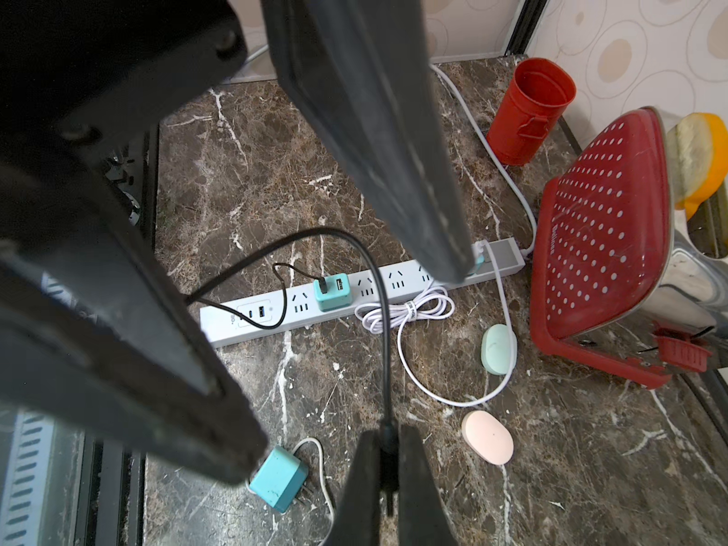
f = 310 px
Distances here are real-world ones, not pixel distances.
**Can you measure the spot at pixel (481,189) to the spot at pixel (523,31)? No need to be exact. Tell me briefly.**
About 403 mm, straight-line.

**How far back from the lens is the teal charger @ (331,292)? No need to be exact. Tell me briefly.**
Looks like 347 mm.

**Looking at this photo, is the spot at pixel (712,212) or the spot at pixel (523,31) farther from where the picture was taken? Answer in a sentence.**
The spot at pixel (523,31) lies farther out.

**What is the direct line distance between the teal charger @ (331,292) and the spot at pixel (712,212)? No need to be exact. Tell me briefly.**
383 mm or so.

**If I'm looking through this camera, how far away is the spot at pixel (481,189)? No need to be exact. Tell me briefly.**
Around 495 mm.

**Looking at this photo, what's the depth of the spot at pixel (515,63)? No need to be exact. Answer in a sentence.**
Its depth is about 613 mm.

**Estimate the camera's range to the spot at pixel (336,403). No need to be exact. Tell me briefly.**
376 mm from the camera.

